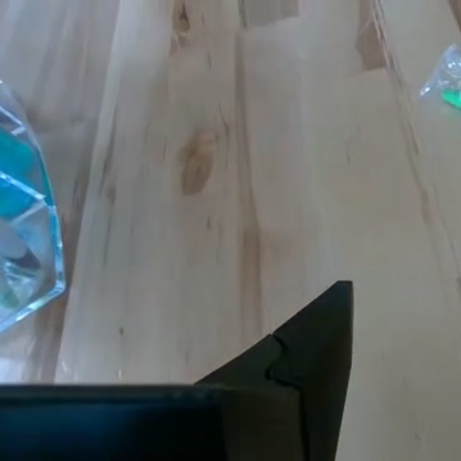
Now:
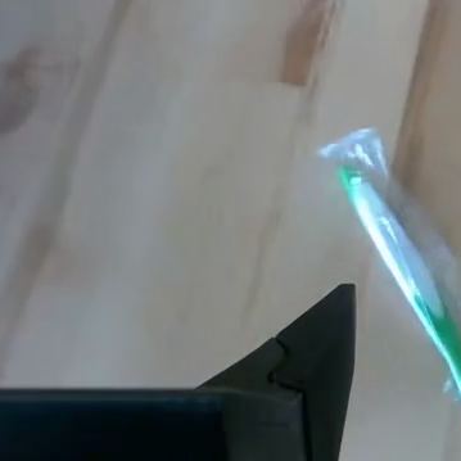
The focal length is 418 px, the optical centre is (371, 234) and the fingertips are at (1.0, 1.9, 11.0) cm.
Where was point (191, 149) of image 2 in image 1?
[328, 136]
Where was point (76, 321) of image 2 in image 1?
[303, 280]
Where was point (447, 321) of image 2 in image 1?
out of view
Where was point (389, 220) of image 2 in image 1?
out of view
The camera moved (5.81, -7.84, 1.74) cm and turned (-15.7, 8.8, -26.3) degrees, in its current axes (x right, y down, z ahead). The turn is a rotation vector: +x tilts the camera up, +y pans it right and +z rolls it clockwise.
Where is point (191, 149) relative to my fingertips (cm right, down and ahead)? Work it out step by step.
In image 1: (328, 136)
Lens distortion: small
Without the rotation = (328, 136) rotated by (15.7, -8.8, 26.3) degrees = (338, -23)
Shift in y = -23 - 149 = -172 px
Pixels from centre = -23 - 234 = -257 px
Depth = (focal length * move down - pixels from centre * move ahead) / shift = (418 * (-7.84) - (-257) * 1.74) / (-172) = (-3277.12 - (-447.18)) / (-172) = -2829.94 / (-172) = 16.5 cm
Right of the camera = (x - centre x) * depth / focal length = (191 - 371) * 16.5 / 418 = -7.1 cm
Down from the camera = (y - centre y) * depth / focal length = (149 - 234) * 16.5 / 418 = -3.4 cm
Offset = (right, down, depth) - fingertips = (-7.1, -3.4, 16.5) - (1.0, 1.9, 11.0) = (-8.1, -5.3, 5.5) cm
Is that point where the fingertips would close? no
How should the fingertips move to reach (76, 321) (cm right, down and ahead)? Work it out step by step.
In image 1: (303, 280)
Lens distortion: small
Without the rotation = (303, 280) rotated by (15.7, -8.8, 26.3) degrees = (247, 116)
Shift in y = 116 - 321 = -205 px
Pixels from centre = 116 - 234 = -118 px
Depth = (focal length * move down - pixels from centre * move ahead) / shift = (418 * (-7.84) - (-118) * 1.74) / (-205) = (-3277.12 - (-205.32)) / (-205) = -3071.8 / (-205) = 15.0 cm
Right of the camera ≈ -10.8 cm
Down from the camera ≈ 3.2 cm
Offset = (right, down, depth) - fingertips = (-10.8, 3.2, 15.0) - (1.0, 1.9, 11.0) = (-11.8, 1.3, 4.0) cm
Is that point where the fingertips would close? no
